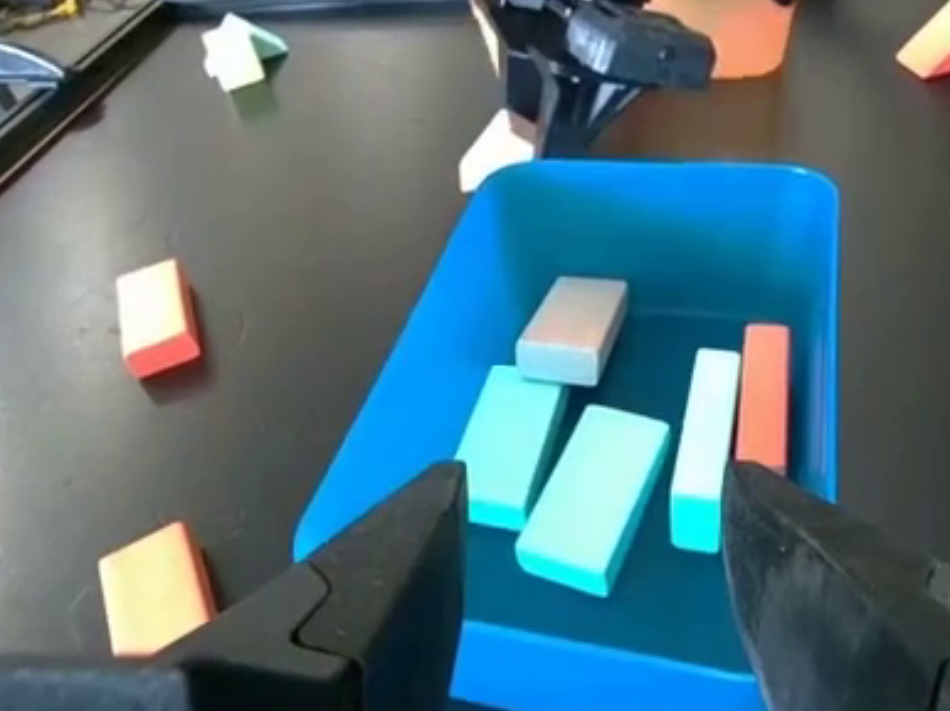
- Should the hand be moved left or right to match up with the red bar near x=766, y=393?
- Right.
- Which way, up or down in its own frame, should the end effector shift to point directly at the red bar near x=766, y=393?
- Down.
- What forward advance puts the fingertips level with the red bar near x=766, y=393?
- 139 millimeters.
